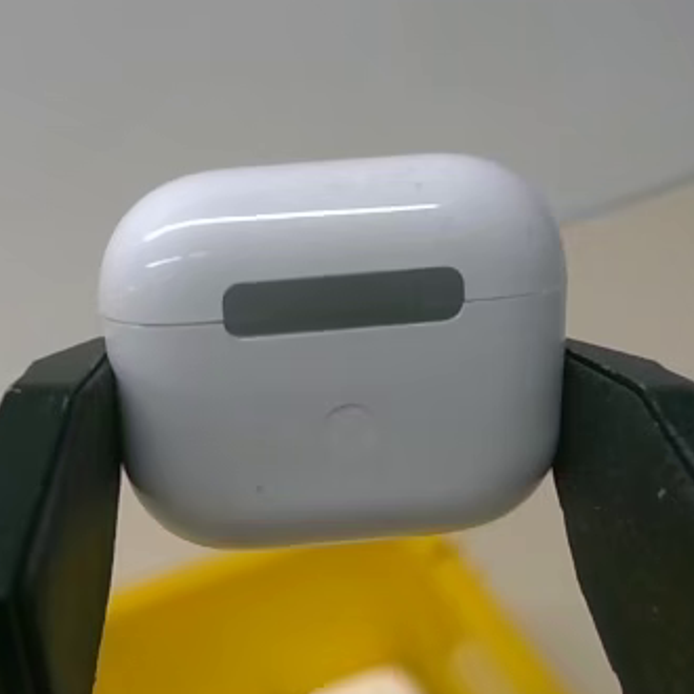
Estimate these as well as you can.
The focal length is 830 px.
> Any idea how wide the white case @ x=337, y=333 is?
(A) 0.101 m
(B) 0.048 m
(B)
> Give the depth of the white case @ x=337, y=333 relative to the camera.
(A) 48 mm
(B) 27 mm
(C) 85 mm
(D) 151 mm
(C)
